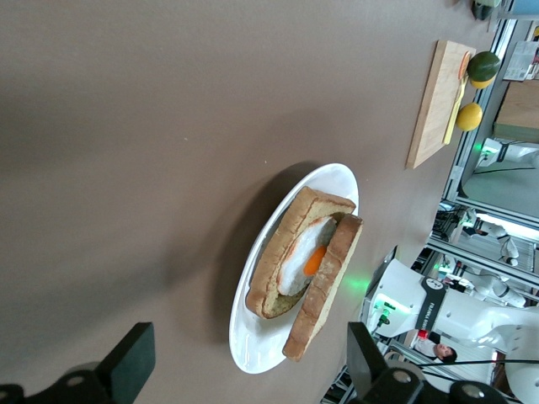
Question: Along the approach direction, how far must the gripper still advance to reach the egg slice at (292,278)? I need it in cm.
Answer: 14.1 cm

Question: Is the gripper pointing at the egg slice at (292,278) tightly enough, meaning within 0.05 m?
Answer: yes

